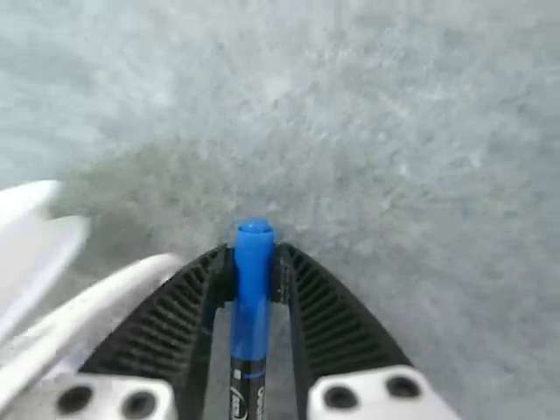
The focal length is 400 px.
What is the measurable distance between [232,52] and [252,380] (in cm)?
9.9

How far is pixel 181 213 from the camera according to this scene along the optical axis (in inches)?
5.09

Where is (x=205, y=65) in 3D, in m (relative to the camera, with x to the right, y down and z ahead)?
(-0.021, -0.041, 0.118)

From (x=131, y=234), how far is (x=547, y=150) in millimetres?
129

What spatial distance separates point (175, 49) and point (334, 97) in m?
0.05

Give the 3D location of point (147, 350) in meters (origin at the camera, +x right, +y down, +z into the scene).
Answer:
(-0.028, 0.032, 0.088)

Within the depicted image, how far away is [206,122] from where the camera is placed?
0.399 ft

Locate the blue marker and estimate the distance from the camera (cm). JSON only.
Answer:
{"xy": [254, 241], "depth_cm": 11.6}

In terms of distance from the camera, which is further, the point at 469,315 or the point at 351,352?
the point at 469,315

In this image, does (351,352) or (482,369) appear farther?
(482,369)

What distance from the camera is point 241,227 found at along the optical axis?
122mm

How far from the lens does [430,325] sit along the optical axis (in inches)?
5.03

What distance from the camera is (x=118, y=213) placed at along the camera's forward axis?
13.2 centimetres

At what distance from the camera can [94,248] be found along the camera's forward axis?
0.14 m

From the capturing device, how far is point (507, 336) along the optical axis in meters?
0.12

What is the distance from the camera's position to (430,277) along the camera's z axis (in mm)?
124

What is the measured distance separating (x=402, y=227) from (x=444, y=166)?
21 mm
